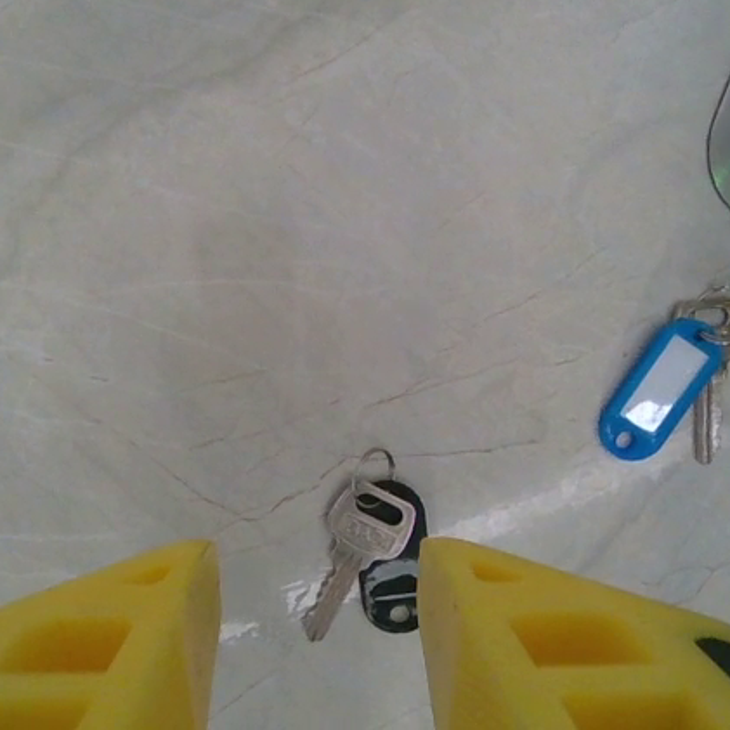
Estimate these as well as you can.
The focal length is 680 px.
> If the blue oblong plastic tag at x=678, y=361 were spun around to face directly away from the black-tagged key at x=389, y=581, which side of the picture would it be facing, left or right?
(1) left (2) right
(2) right
> Sweeping the gripper from the image's left edge toward its right edge, which object does it meet first, the black-tagged key at x=389, y=581 or the blue oblong plastic tag at x=678, y=361?
(1) the black-tagged key (2) the blue oblong plastic tag
(1) the black-tagged key
